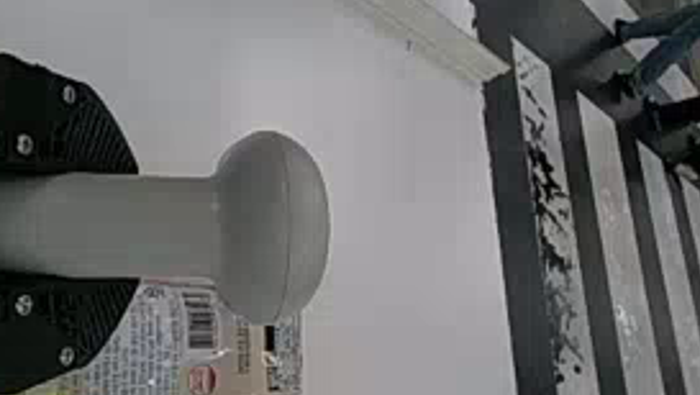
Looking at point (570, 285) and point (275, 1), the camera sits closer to point (275, 1).
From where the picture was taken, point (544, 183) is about 2.67 m away.
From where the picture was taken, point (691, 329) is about 3.78 m away.
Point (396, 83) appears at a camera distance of 0.58 m.
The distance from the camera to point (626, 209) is 3.44 m.
